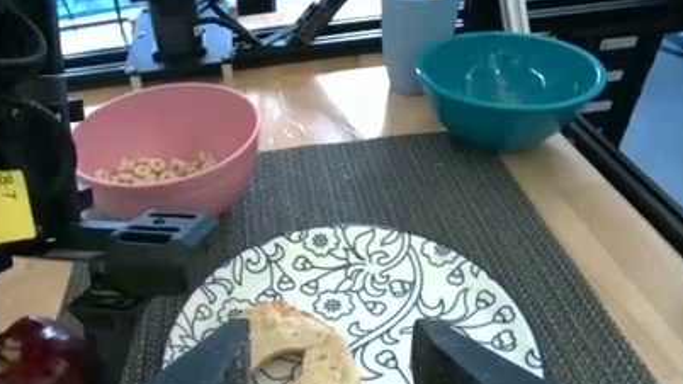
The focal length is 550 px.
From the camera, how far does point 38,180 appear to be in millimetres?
211

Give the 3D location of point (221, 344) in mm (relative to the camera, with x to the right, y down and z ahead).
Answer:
(-20, 25, 88)

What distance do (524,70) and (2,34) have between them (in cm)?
45.8

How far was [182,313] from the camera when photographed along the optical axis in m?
0.332

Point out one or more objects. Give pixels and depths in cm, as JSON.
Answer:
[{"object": "plate", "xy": [410, 298], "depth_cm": 36.0}]

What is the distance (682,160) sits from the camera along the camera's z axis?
1.949 m

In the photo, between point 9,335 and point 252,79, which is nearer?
point 9,335

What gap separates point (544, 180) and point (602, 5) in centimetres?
35.5

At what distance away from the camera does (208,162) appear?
469 millimetres

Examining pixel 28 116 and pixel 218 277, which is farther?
pixel 218 277

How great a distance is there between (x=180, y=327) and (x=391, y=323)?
131 mm

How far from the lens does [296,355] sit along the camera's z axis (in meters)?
0.313

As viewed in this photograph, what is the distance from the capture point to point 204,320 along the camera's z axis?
335mm

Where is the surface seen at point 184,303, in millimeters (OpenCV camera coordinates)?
(-109, 77, 366)

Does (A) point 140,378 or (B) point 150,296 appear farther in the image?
(A) point 140,378

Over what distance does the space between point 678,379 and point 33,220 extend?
1.138 feet

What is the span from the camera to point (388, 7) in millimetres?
558

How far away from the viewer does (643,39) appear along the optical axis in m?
0.739
